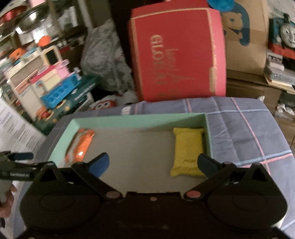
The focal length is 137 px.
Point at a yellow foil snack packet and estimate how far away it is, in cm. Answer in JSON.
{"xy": [188, 151], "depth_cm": 26.5}
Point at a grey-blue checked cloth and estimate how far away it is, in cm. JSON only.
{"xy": [245, 132], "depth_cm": 28.6}
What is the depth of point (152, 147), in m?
0.32
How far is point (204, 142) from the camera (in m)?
0.27
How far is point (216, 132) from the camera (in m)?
0.31
